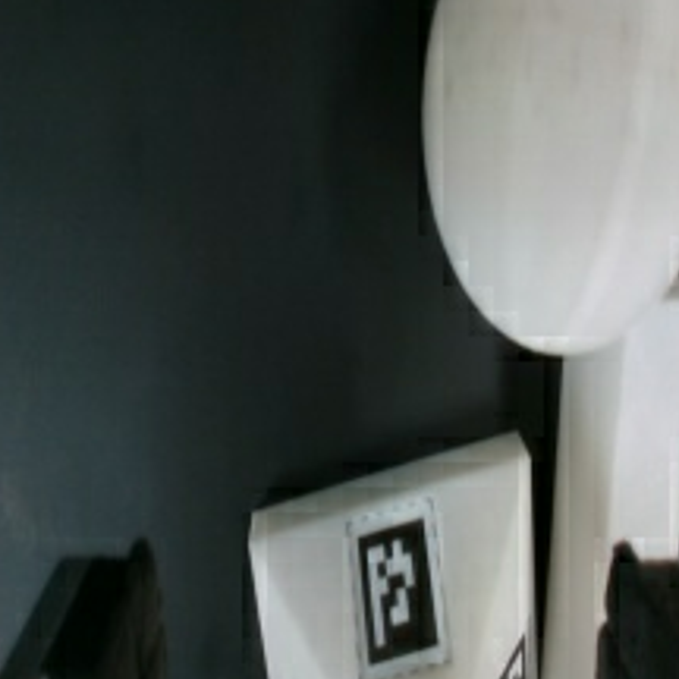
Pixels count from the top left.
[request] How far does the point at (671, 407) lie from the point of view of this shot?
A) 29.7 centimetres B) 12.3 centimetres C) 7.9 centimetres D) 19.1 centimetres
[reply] B
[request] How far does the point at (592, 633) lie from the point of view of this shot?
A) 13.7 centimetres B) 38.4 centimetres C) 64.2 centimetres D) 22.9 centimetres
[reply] A
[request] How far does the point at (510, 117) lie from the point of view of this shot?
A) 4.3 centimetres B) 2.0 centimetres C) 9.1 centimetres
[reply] C
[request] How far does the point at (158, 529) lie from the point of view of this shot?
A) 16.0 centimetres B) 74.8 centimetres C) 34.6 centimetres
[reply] A
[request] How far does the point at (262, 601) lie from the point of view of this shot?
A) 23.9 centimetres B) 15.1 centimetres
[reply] B
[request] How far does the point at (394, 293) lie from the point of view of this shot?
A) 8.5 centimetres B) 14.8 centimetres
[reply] B
